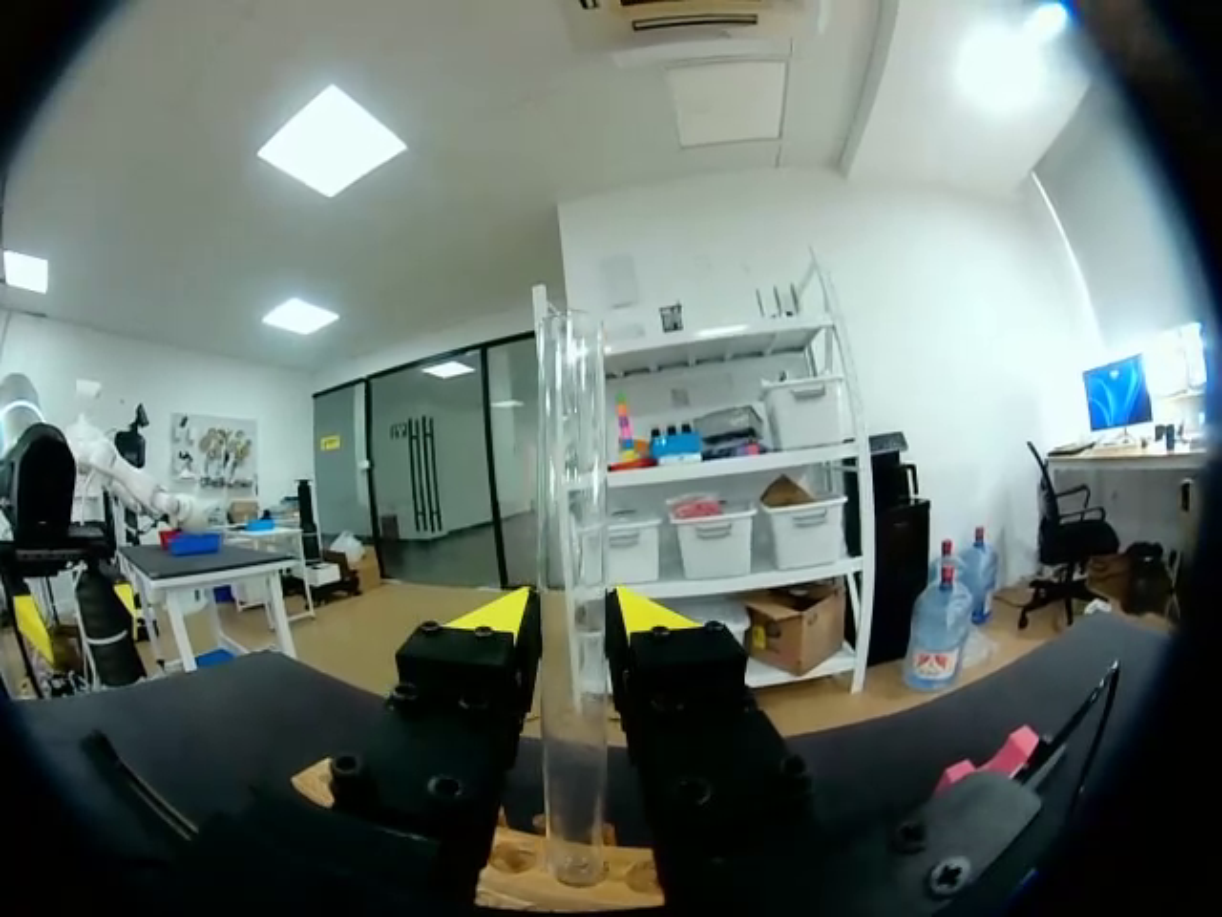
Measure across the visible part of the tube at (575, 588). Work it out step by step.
Real span: about 1.6 cm
Endpoints: (540, 588), (607, 588)
Apparent span = 607 - 540 = 67 px
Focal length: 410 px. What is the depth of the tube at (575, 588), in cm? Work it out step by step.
Distance = focal length * real span / apparent span = 410 * 1.6 / 67 = 9.8 cm
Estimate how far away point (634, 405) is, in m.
1.92
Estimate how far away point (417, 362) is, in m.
3.86
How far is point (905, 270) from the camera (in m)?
1.50
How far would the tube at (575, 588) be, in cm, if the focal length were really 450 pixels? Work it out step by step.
Distance = focal length * real span / apparent span = 450 * 1.6 / 67 = 10.7 cm
